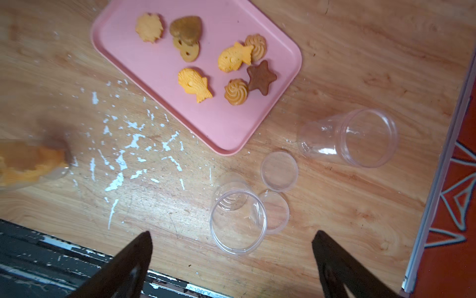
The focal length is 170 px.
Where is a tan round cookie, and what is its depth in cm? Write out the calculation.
Location: (149, 28)
Edges: (139, 35), (159, 20)
Size in the image = √((159 − 139)² + (35 − 20)²) = 25 px
True size ≈ 4.1 cm
Depth = focal length × true size ÷ size in the image = 170 × 4.1 ÷ 25 = 27.9 cm
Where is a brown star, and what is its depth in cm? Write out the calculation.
Location: (261, 77)
Edges: (248, 84), (274, 73)
Size in the image = √((274 − 248)² + (84 − 73)²) = 28 px
True size ≈ 4.7 cm
Depth = focal length × true size ÷ size in the image = 170 × 4.7 ÷ 28 = 28.5 cm
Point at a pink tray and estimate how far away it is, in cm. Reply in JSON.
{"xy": [223, 124], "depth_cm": 29.2}
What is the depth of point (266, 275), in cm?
29.6
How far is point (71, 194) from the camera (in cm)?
28.3
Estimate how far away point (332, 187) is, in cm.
30.1
